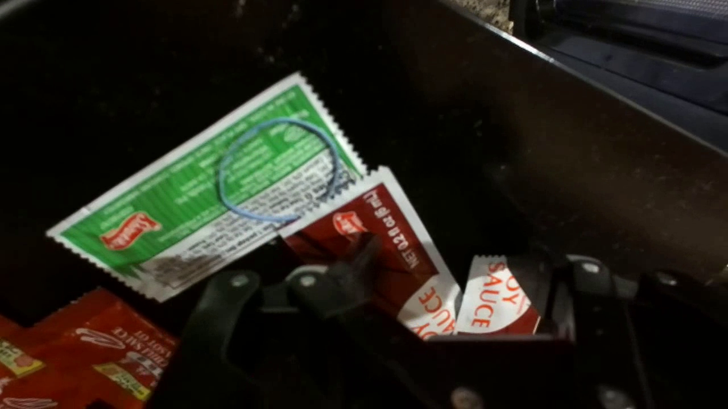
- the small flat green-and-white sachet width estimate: 1.7 inches
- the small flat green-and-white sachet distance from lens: 5.3 inches
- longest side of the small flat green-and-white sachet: 3.7 inches
